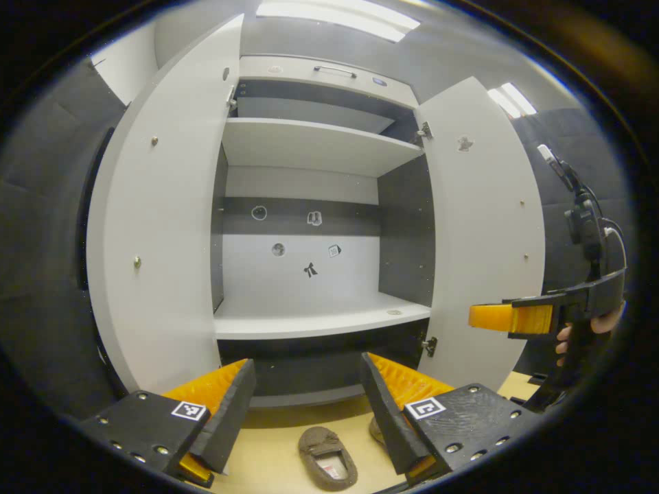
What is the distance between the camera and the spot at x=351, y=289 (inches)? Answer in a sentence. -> I'd say 25.6 inches.
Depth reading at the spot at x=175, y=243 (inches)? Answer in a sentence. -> The depth is 6.6 inches.
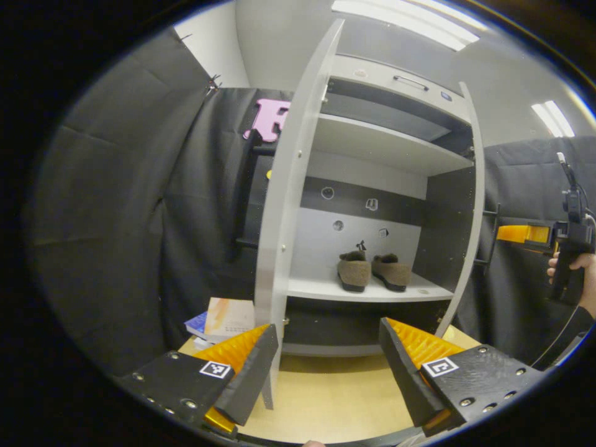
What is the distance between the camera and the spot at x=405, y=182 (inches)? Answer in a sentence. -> I'd say 19.2 inches.
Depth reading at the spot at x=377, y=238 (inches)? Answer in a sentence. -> The depth is 19.9 inches.
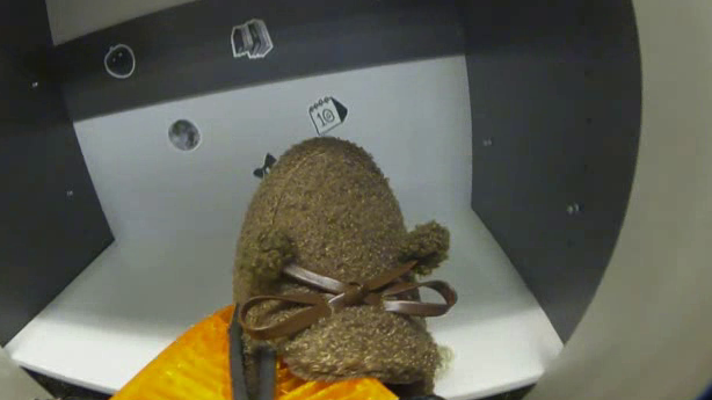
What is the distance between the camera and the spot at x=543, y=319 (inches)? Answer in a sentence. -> I'd say 10.3 inches.
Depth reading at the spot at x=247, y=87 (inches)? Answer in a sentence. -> The depth is 14.7 inches.
